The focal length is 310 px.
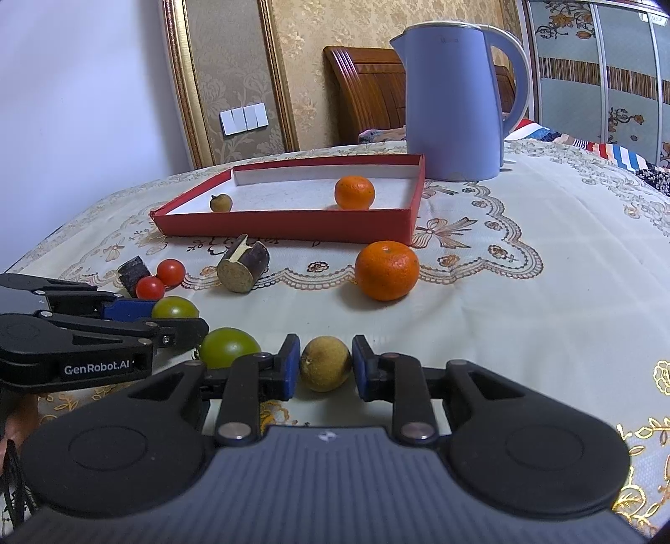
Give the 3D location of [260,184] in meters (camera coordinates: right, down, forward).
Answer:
(-0.109, -0.135, 0.501)

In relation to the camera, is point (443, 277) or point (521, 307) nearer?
point (521, 307)

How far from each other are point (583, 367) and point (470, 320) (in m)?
0.08

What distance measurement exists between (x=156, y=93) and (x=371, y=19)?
108.3 cm

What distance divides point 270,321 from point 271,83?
1116 millimetres

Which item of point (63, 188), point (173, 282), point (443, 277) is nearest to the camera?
point (443, 277)

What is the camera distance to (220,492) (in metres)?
0.04

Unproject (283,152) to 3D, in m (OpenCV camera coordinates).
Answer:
(-0.170, -0.448, 1.175)

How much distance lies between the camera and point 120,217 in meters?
0.53

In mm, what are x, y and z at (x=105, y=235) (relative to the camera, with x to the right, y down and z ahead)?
(-393, -52, 455)

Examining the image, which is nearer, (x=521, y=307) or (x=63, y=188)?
(x=521, y=307)

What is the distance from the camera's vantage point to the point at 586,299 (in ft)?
0.55

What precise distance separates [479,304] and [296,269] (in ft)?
0.49

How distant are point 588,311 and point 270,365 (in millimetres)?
209

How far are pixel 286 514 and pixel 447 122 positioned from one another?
17.54 inches

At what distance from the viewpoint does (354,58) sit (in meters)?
1.17

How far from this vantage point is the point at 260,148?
1.12 metres

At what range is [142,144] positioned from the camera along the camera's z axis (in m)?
0.93

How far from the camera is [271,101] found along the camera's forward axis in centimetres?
106.6

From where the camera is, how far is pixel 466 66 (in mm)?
328

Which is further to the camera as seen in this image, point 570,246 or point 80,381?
point 570,246

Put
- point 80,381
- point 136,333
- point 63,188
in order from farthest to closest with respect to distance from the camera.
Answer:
point 63,188 > point 136,333 > point 80,381

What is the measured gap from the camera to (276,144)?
1145 mm
